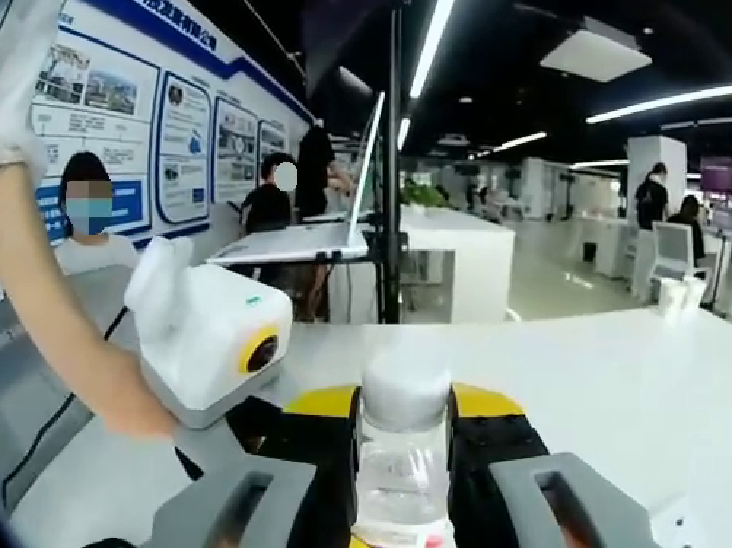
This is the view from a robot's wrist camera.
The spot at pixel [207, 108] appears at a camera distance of 84.1in.
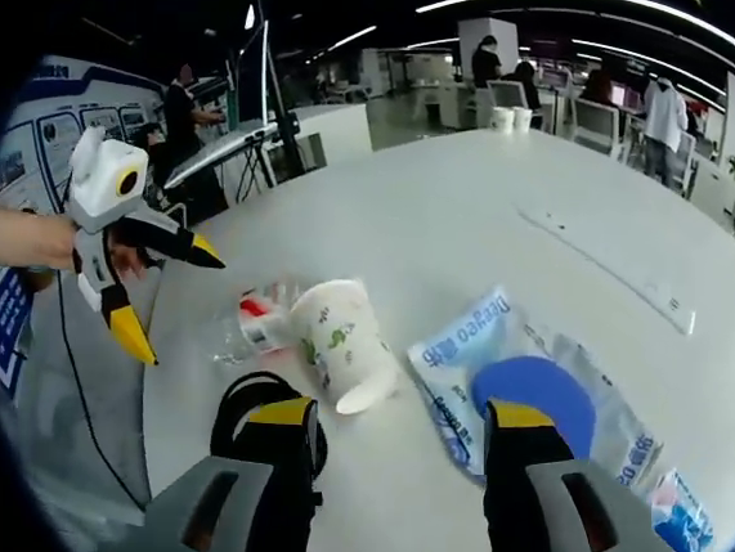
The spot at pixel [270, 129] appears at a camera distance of 18.8in.
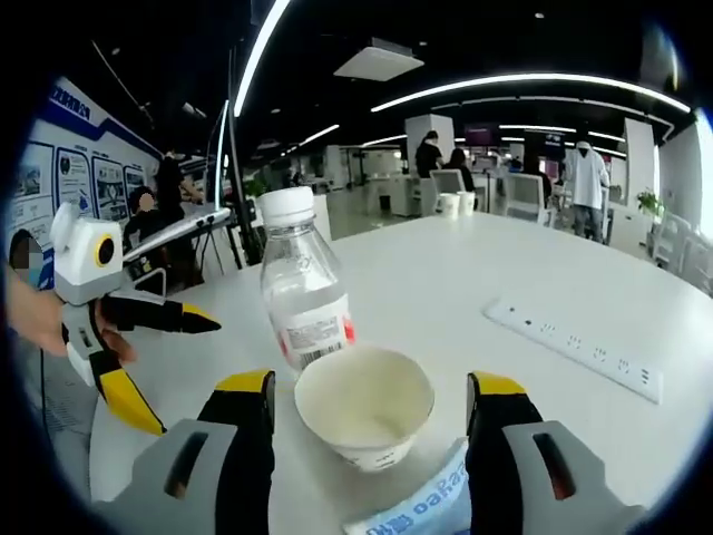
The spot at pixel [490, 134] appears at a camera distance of 96.1in.
